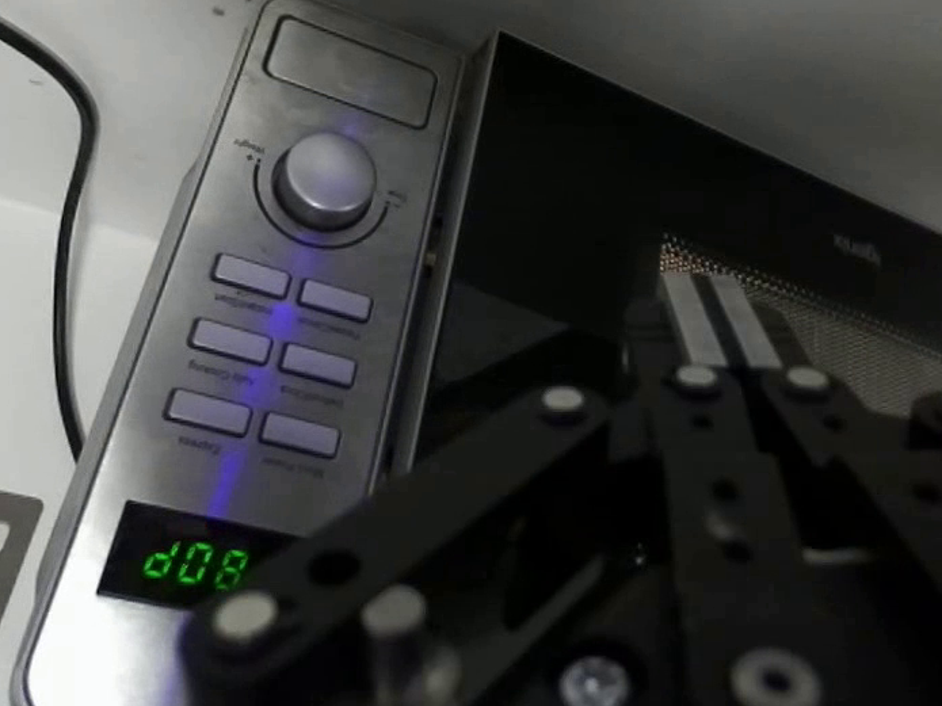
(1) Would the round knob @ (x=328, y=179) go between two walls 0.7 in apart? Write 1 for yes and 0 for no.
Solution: 0
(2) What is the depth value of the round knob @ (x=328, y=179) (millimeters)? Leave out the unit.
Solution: 301
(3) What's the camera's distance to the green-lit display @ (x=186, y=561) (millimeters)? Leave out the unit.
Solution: 252
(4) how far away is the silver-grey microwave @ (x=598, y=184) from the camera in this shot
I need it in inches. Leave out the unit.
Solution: 13.4
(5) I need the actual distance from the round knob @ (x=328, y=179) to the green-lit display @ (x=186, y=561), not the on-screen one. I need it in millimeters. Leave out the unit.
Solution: 120
